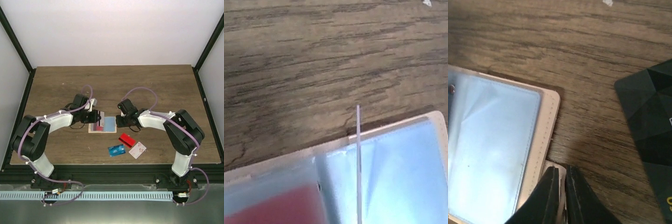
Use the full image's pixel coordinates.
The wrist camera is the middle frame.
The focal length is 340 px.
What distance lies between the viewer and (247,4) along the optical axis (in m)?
0.134

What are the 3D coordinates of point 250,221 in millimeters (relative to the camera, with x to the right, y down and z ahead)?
(-31, 40, 123)

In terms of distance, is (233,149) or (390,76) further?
(390,76)

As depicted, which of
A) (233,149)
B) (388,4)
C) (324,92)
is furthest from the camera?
(388,4)

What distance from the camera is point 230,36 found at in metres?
0.129

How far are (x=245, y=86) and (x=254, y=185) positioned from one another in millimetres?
37

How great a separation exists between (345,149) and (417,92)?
5.3cm

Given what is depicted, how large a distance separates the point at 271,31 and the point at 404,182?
0.087 m

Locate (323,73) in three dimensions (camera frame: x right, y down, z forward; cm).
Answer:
(-0.5, -1.6, 14.6)

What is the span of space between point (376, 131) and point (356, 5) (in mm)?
57

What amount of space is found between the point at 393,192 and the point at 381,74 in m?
0.055

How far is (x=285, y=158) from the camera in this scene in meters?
0.132

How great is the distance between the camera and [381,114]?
15.8 centimetres

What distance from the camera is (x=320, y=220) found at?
135mm

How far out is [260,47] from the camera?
13.4cm

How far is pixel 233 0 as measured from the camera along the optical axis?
131 millimetres

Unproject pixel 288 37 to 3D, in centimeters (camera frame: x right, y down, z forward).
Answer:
(-1.8, -2.9, 14.0)

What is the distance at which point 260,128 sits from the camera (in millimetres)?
129

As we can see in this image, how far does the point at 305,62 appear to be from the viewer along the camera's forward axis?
14.2cm

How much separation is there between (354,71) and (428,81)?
0.148 ft

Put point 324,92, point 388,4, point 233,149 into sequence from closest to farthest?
point 233,149 → point 324,92 → point 388,4

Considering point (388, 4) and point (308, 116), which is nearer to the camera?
point (308, 116)

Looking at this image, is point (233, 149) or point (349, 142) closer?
point (233, 149)
